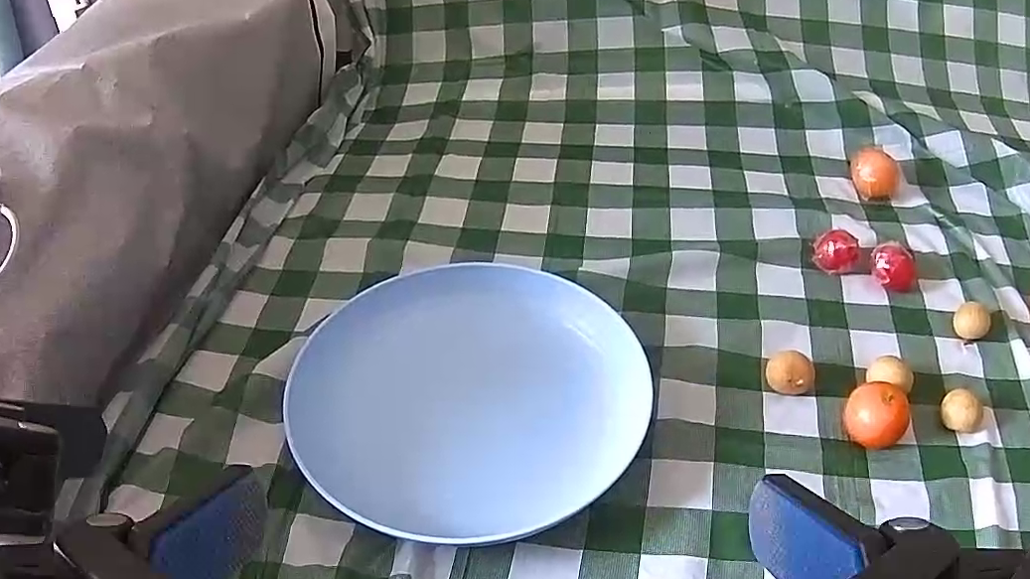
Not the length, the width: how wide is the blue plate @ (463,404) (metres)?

0.198 metres.

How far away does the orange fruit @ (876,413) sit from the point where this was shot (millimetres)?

366 millimetres.

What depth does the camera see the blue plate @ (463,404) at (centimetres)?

41.1 centimetres.

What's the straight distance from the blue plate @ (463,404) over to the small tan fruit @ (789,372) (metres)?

0.185 metres.

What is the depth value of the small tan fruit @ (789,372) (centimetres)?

40.1 centimetres.

